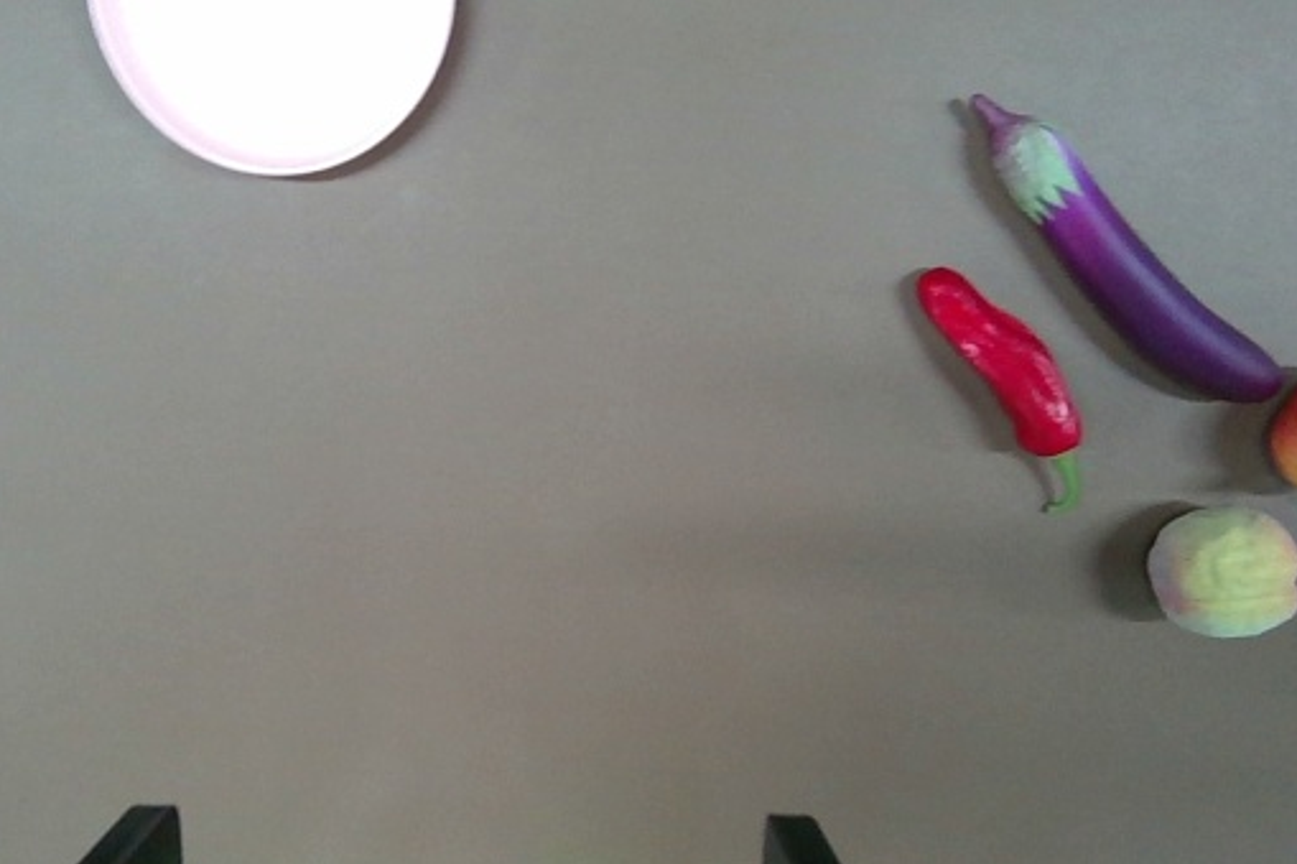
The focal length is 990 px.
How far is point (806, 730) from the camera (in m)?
0.668
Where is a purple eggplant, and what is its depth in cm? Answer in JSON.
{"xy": [1147, 307], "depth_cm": 55.3}
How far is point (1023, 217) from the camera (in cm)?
57.4
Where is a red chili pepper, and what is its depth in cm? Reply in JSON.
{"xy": [989, 335], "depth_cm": 56.3}
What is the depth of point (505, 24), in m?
0.551
